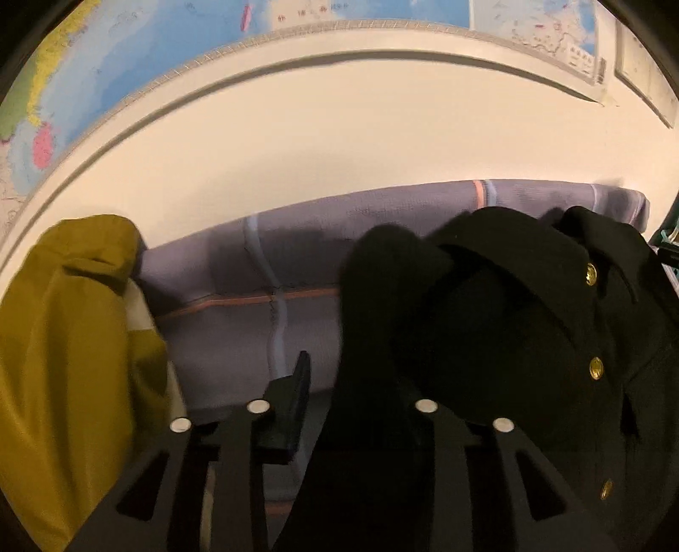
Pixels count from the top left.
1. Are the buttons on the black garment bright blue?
No, the buttons are gold-coloured.
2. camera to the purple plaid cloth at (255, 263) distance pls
0.165 meters.
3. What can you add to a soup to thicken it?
cornstarch mixed with water
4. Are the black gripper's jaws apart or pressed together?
The gripper's jaws are apart.
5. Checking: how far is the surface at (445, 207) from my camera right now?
0.159 meters.
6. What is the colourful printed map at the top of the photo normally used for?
finding or learning about places
